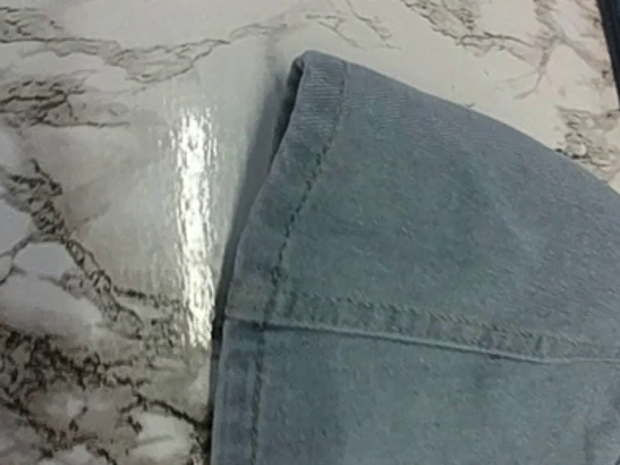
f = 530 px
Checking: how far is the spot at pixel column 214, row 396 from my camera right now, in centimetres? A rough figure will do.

16

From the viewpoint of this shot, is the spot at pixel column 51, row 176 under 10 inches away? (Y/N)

Y

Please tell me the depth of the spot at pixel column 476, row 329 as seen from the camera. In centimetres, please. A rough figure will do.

18

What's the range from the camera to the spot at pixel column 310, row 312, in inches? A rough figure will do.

6

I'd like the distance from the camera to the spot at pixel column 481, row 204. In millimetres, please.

171

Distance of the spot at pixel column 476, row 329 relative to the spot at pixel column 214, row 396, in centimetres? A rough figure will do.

10

